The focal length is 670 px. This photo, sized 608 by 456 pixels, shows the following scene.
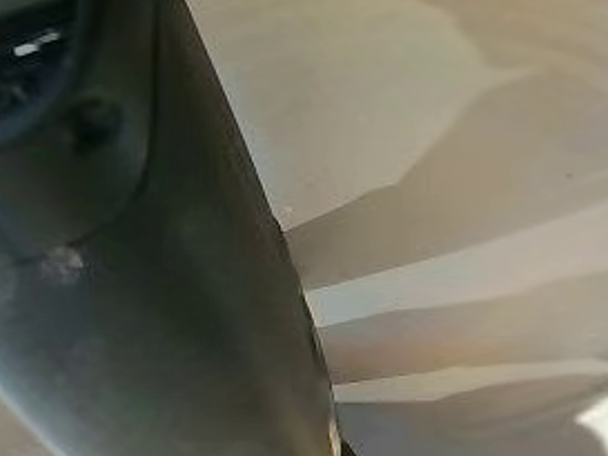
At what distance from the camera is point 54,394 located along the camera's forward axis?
2.63 inches

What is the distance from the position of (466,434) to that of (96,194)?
0.518 feet

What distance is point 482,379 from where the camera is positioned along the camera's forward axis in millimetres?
175

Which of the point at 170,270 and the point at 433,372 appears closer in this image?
the point at 170,270

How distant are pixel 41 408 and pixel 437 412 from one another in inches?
5.34

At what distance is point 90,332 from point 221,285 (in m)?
0.013

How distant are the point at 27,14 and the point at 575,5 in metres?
0.065

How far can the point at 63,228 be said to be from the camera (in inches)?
2.16

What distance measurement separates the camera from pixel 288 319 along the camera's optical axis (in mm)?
76

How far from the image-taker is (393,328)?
0.163 meters

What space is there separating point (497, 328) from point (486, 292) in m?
0.014

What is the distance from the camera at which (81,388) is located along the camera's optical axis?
2.62 inches

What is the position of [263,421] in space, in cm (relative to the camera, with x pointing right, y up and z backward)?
(-0.5, -2.2, -7.7)

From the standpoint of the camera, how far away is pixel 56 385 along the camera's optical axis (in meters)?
0.066

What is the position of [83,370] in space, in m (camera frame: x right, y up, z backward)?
(-0.022, -0.014, -0.065)

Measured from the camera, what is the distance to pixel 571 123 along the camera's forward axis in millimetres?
110

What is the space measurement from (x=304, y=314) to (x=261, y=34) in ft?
0.129

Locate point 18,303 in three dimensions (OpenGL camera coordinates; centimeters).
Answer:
(-2.5, -0.7, -5.9)

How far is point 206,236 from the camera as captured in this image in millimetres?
63

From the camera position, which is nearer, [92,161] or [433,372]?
[92,161]
